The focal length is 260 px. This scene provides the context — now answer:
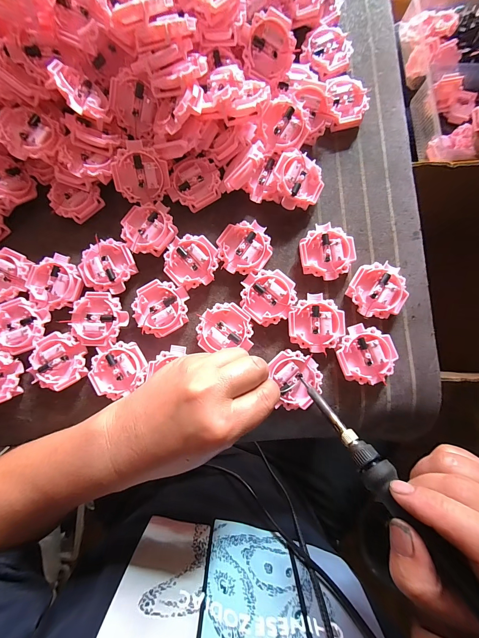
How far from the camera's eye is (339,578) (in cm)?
23.7

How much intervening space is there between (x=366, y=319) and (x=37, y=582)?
1.155 ft

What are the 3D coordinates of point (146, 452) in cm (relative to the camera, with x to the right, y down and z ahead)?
(-6.1, 8.7, 17.1)

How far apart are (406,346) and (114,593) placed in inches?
12.40

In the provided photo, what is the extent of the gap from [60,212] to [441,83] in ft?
2.063

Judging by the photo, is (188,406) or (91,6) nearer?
(188,406)

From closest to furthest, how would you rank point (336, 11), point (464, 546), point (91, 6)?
point (464, 546) → point (91, 6) → point (336, 11)

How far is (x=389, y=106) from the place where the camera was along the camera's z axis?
0.287m

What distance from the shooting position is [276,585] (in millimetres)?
229

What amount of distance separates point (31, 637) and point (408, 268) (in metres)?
0.421

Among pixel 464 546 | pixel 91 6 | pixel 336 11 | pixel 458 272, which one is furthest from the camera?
pixel 458 272

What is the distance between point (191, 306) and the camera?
0.875 ft

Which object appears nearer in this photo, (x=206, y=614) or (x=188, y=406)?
(x=188, y=406)

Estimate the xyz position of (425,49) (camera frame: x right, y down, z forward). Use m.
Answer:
(0.325, -0.474, 0.460)

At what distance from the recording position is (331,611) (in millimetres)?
209

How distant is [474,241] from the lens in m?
0.639

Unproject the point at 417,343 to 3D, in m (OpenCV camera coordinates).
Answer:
(0.175, 0.024, 0.257)

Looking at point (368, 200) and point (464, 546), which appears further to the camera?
point (368, 200)

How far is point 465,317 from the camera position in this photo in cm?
66.4

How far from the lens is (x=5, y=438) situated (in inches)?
10.50

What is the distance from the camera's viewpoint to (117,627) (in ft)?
0.563

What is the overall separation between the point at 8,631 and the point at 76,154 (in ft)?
1.225

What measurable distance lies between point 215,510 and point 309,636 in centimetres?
13.9
